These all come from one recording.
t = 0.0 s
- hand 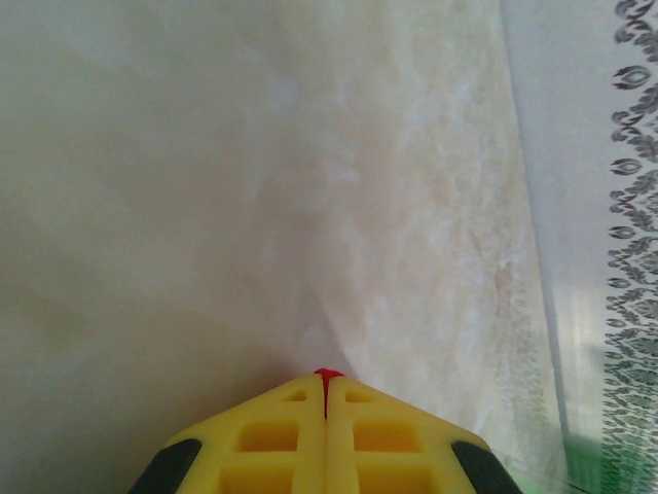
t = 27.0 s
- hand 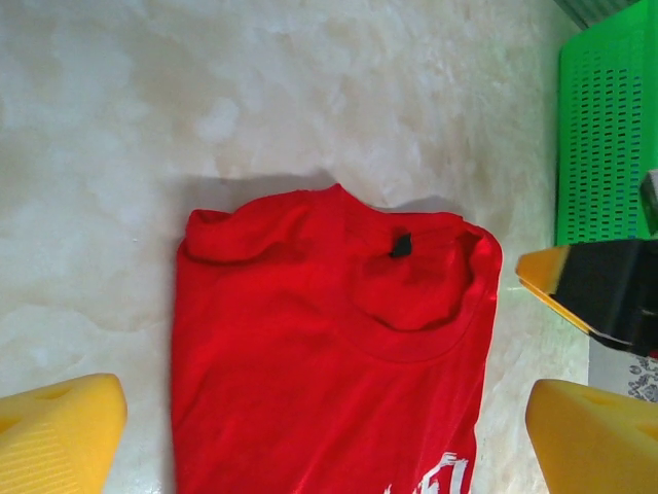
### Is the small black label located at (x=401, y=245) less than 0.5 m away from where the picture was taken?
Yes.

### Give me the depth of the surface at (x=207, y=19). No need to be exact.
0.19 m.

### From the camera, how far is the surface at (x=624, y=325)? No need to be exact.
0.23 m.

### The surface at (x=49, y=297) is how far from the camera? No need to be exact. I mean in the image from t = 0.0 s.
0.06 m.

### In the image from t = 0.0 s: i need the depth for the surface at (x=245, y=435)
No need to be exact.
0.07 m.

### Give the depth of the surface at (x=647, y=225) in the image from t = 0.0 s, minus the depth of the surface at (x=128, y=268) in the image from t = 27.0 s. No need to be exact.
0.10 m.

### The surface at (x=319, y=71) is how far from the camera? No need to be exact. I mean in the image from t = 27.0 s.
0.24 m.

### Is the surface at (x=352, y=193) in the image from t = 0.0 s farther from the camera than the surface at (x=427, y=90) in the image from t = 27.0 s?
No.

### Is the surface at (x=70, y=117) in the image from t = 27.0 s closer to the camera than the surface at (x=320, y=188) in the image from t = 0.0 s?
No.

